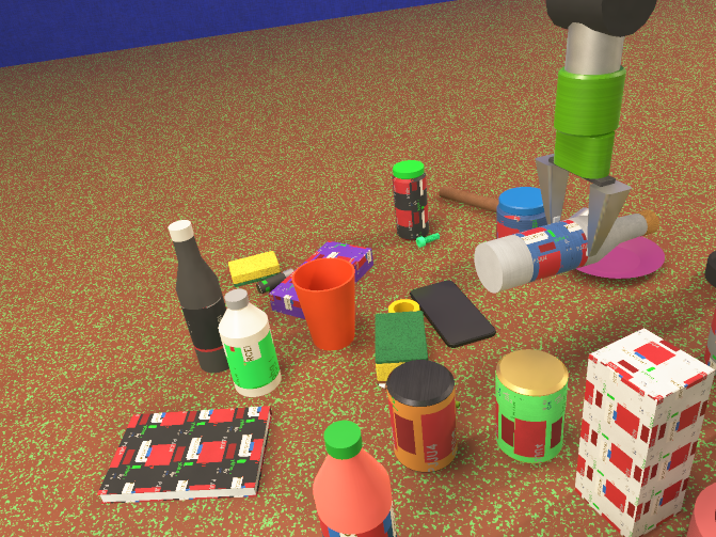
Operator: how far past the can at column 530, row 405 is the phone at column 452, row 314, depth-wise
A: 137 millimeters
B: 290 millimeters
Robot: B
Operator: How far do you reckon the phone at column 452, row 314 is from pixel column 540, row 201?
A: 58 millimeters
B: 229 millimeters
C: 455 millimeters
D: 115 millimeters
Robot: B
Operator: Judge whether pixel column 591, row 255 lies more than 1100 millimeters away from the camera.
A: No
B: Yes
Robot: A
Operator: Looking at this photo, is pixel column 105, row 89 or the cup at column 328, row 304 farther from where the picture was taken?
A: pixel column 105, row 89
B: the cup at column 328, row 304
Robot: A
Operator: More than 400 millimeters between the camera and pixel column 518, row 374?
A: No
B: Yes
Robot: B
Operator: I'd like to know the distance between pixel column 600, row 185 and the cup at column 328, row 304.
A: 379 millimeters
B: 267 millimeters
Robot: A
